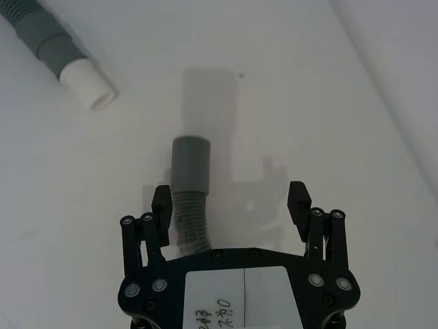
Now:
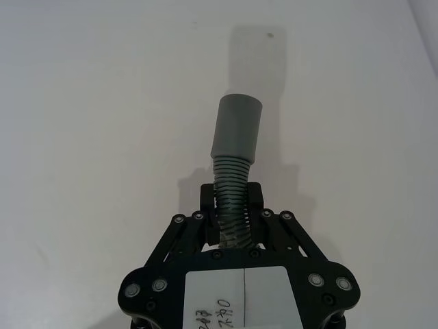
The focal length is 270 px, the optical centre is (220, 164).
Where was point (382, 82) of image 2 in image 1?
[336, 131]
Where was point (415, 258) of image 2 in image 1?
[384, 284]
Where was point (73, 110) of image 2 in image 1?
[53, 164]
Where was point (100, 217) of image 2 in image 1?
[83, 279]
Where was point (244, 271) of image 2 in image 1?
on the gripper
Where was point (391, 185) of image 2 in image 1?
[356, 219]
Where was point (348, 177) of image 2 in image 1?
hidden
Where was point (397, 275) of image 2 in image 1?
[373, 302]
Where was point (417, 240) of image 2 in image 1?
[383, 267]
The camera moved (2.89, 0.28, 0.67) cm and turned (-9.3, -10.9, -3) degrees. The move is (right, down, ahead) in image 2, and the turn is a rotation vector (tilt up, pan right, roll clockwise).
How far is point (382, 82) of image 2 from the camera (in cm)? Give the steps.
Same point in image 1: (336, 131)
Lens distortion: small
With the camera's turn undone = (336, 131) rotated by (9.3, 10.9, 3) degrees = (412, 87)
Disparity in x = 412 - 382 = 30 px
Pixels from centre = 412 - 220 = 192 px
Depth = (focal length * move right - pixels from centre * move ahead) / disparity = (270 * 2.89 - 192 * 0.67) / 30 = (780.3 - 128.64) / 30 = 651.66 / 30 = 21.7 cm
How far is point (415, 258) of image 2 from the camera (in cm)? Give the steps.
Same point in image 1: (384, 284)
Lens distortion: small
With the camera's turn undone = (384, 284) rotated by (9.3, 10.9, 3) degrees = (444, 258)
Disparity in x = 444 - 415 = 29 px
Pixels from centre = 444 - 220 = 224 px
Depth = (focal length * move right - pixels from centre * move ahead) / disparity = (270 * 2.89 - 224 * 0.67) / 29 = (780.3 - 150.08) / 29 = 630.22 / 29 = 21.7 cm
